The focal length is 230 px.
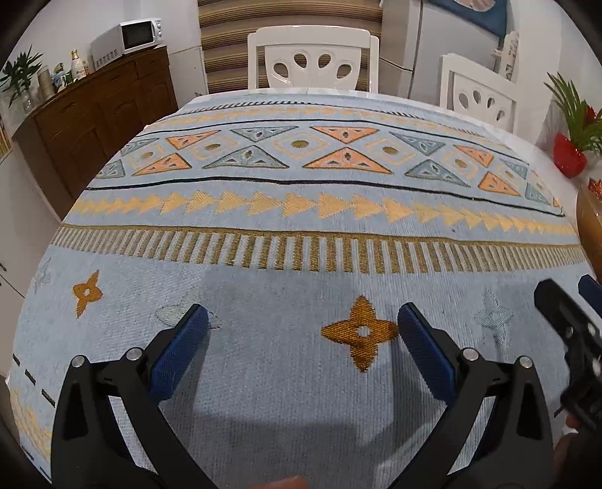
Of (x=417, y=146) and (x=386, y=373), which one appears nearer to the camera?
(x=386, y=373)

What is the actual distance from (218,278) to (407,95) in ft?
3.960

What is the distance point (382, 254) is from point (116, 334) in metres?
0.185

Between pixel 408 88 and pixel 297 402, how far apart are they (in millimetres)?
1244

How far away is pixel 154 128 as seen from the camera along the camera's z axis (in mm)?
298

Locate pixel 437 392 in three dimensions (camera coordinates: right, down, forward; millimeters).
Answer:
(50, 55, 61)

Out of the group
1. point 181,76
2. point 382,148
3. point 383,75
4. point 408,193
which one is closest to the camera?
point 408,193

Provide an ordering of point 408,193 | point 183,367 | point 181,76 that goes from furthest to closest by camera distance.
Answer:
point 181,76 → point 408,193 → point 183,367

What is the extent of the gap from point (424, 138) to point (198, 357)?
331 millimetres

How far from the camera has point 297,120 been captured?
0.891 ft

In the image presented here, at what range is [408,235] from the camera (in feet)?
0.518

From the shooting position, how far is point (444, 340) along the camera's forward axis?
7.3cm

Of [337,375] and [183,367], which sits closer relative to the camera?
[183,367]

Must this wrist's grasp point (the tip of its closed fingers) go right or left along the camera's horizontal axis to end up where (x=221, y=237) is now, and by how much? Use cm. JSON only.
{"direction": "left", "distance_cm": 5.5}

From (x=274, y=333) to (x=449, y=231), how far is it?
0.154 metres

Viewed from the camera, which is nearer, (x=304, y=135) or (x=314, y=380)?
(x=314, y=380)

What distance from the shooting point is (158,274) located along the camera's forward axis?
13.5 centimetres

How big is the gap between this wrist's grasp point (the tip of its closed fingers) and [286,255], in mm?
32

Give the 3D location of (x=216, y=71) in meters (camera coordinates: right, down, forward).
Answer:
(-0.638, -1.286, 1.330)

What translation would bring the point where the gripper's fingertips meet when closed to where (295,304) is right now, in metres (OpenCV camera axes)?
(-0.003, 0.000, -0.004)

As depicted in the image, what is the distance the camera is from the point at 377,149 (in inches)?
9.08

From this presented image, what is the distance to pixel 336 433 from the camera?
0.082 m

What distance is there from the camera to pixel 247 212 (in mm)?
171

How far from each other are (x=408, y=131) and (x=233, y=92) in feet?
1.356

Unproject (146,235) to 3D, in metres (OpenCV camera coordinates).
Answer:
(-0.123, -0.005, 0.156)

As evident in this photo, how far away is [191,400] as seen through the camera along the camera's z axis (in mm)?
89

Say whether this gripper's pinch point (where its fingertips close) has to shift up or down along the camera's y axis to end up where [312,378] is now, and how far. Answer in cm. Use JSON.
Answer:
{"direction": "down", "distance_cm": 3.3}
